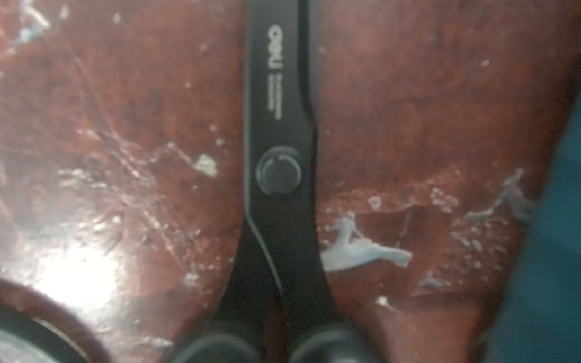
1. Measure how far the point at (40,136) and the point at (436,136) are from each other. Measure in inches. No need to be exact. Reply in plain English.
Straight line: 3 in.
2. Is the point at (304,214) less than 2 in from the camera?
No.
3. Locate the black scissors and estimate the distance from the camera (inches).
(280,117), 3 in
